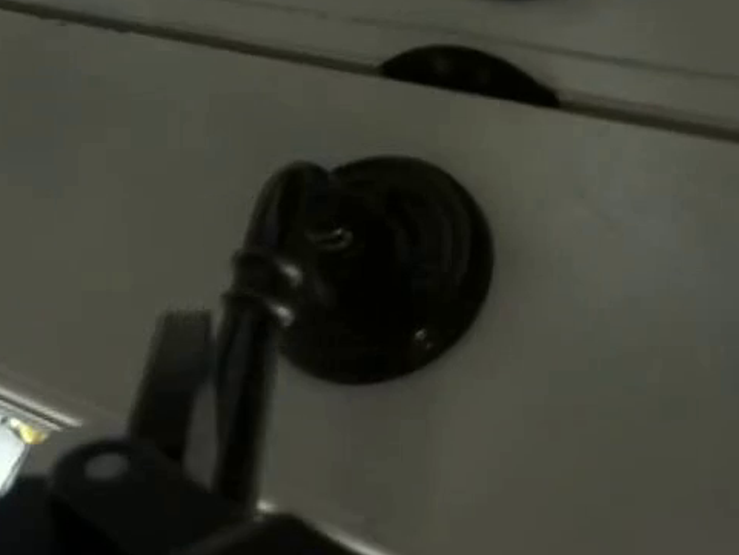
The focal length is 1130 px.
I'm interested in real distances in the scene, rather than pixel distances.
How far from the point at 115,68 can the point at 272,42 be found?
0.056 meters

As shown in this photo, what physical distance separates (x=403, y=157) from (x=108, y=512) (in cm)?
21.2

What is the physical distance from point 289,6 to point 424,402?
15.1 centimetres

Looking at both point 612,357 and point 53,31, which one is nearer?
point 612,357

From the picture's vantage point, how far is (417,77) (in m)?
0.333

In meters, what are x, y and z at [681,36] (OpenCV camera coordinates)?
(0.086, -0.067, 0.313)

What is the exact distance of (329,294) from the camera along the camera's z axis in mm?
291

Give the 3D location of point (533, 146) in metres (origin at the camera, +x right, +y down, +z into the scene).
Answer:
(0.044, -0.036, 0.308)

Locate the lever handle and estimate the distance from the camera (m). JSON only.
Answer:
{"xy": [248, 351], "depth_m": 0.227}

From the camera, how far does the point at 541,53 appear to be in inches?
12.82

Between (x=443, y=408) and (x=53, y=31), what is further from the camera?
(x=53, y=31)

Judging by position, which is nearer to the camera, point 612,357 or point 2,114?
point 612,357

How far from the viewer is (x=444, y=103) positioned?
0.323m

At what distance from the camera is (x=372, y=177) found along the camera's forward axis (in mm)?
308

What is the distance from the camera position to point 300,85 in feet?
1.127

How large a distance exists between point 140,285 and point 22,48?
0.401 feet

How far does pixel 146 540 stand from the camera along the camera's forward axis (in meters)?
0.102

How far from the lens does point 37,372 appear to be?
1.054ft
